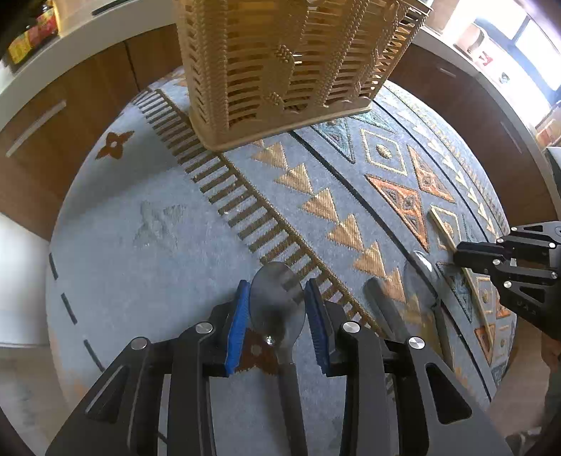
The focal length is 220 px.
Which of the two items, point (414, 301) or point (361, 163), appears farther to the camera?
point (361, 163)

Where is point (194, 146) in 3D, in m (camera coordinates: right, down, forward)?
(-0.068, -0.065, 0.157)

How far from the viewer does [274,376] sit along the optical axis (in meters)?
0.114

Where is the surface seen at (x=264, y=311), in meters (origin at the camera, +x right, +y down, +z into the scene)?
(-0.010, 0.051, 0.125)

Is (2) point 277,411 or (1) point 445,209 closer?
(2) point 277,411

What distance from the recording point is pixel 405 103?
0.236m

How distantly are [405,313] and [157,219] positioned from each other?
195 millimetres

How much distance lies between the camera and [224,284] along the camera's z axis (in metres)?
0.129

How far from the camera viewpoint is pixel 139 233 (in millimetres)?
129

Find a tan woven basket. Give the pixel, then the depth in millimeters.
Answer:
(279, 65), 108 millimeters

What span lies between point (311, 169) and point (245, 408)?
17.8 centimetres

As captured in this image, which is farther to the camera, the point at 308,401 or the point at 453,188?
the point at 453,188

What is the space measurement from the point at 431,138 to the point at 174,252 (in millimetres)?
312

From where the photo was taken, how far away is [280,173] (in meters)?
0.160

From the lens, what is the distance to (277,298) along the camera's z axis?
129 millimetres

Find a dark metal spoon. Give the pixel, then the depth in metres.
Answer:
[278,304], 0.128 metres

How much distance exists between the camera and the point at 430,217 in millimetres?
174

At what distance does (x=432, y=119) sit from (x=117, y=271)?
40.9 cm

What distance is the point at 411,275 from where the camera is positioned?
0.495ft
